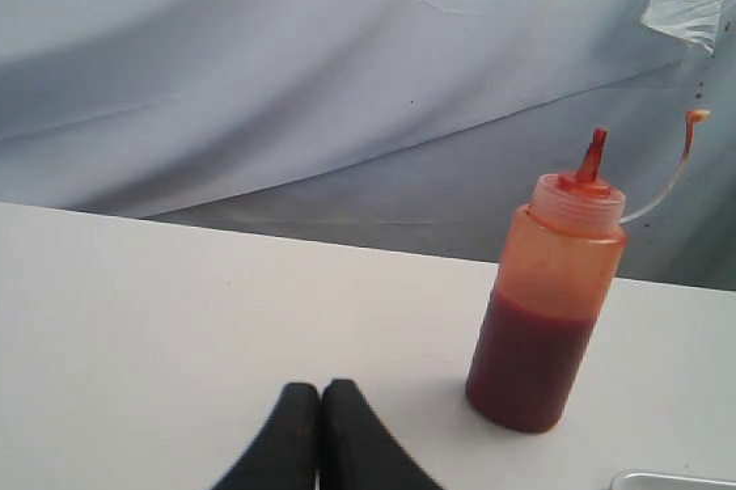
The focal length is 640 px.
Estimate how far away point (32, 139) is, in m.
1.01
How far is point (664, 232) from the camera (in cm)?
135.0
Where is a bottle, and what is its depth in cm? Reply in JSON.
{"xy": [545, 307], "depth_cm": 40.4}
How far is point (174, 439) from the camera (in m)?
0.40
